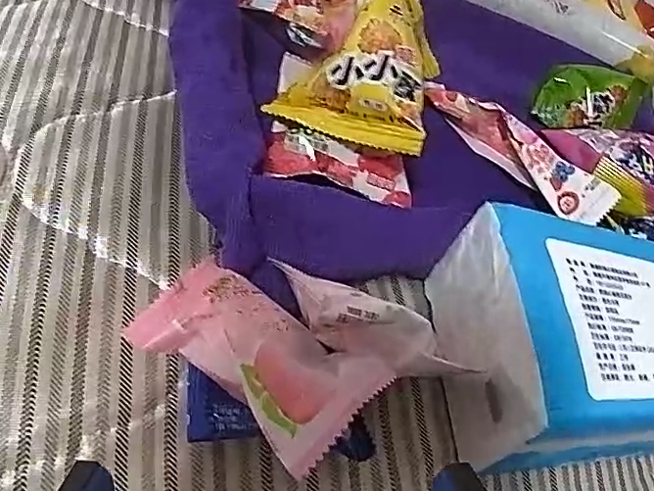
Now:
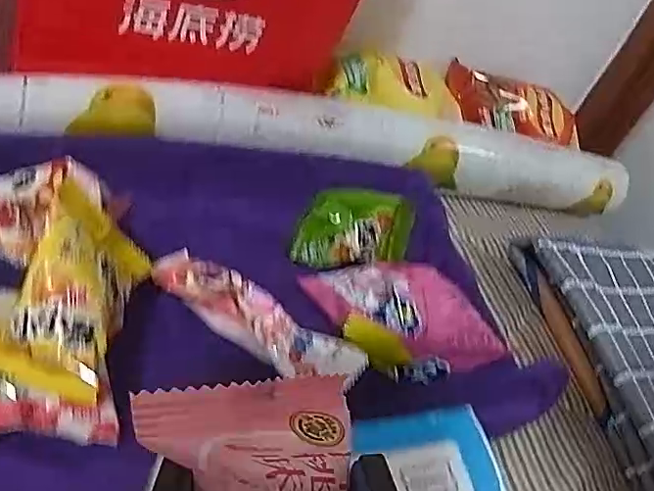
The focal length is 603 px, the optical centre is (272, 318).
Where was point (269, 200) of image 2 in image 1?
[507, 64]
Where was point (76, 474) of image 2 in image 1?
[390, 219]
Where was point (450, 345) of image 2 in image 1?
out of view
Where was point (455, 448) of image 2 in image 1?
out of view
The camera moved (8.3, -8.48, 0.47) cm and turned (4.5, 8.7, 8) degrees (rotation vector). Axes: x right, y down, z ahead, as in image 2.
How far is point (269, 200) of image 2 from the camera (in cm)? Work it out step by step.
In image 1: (507, 64)
Lens distortion: too large to triangulate
Estimated depth ≈ 39.8 cm
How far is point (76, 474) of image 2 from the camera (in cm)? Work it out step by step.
In image 1: (390, 219)
Lens distortion: too large to triangulate
Estimated depth ≈ 22.3 cm
